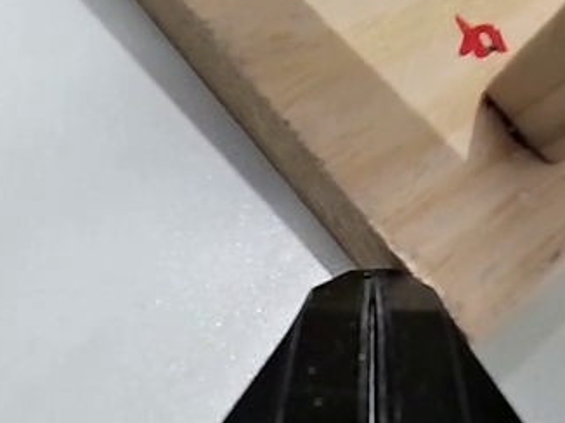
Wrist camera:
The distance between the lens and the point at (527, 156) is 10.4 centimeters.
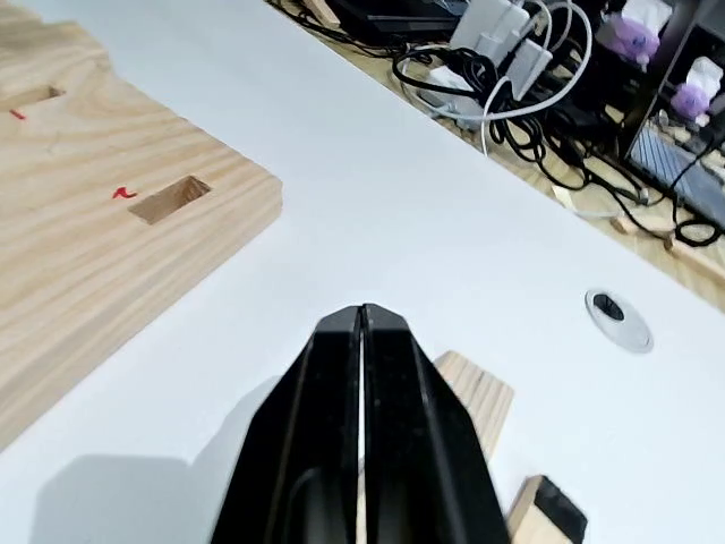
The distance between the lens and the point at (68, 93) is 16.5 centimeters.
